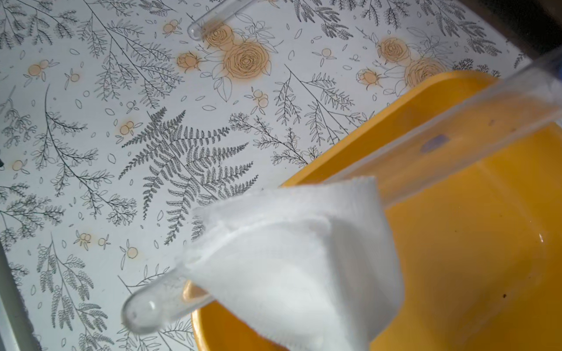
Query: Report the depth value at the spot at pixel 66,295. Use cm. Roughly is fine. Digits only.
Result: 25
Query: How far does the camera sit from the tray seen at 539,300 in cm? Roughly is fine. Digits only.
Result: 17
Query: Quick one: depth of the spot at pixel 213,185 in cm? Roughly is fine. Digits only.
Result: 26
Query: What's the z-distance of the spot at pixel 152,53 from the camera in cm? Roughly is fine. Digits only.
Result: 32
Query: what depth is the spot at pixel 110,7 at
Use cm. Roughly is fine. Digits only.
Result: 35
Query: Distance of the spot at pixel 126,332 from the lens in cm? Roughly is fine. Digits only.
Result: 23
